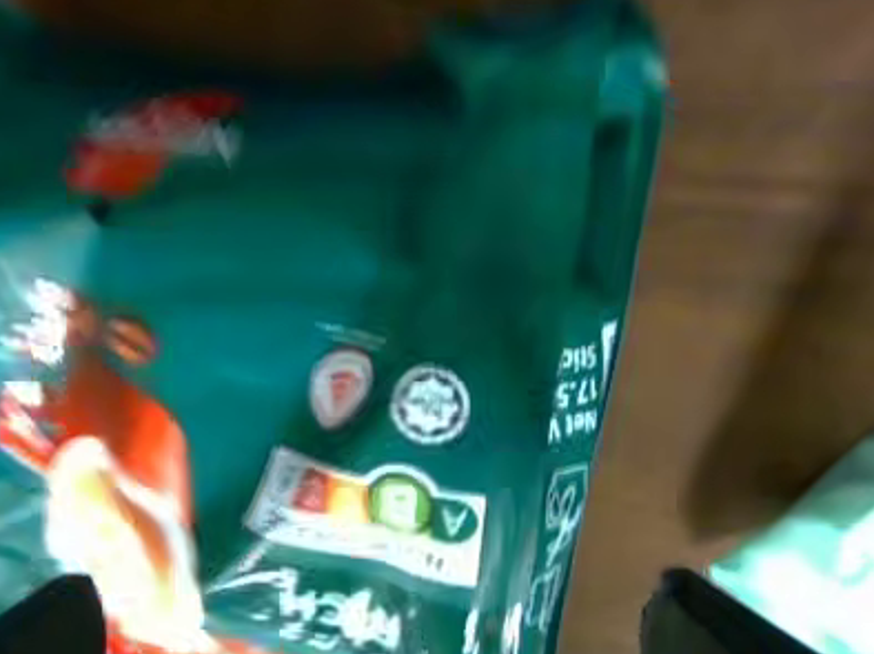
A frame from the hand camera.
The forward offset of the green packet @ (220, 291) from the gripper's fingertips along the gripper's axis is 0.059 m.
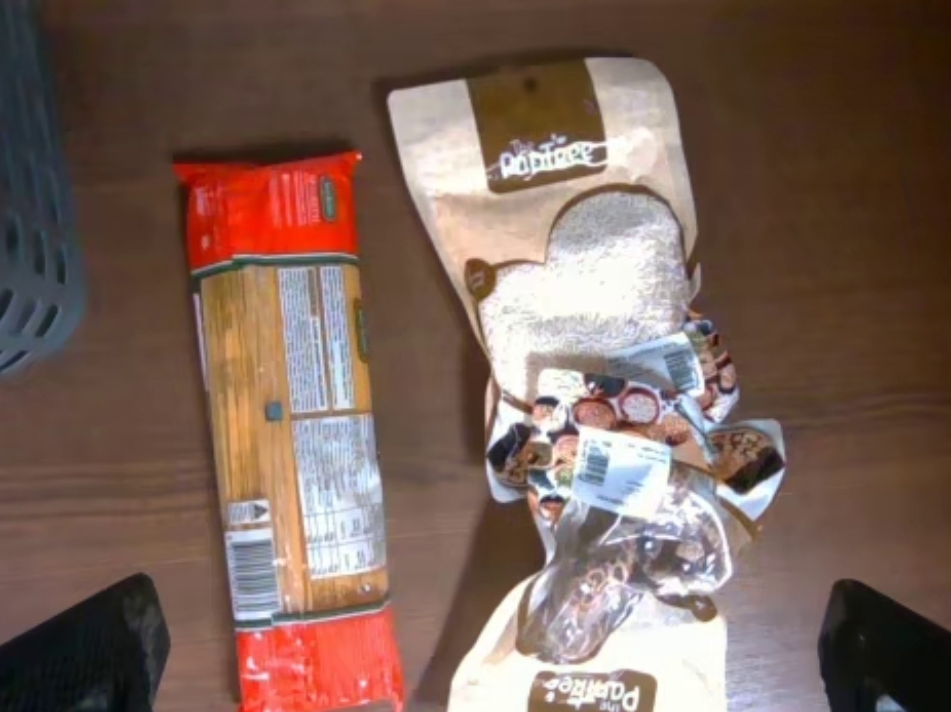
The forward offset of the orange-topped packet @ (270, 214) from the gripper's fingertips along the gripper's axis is 0.269 m.
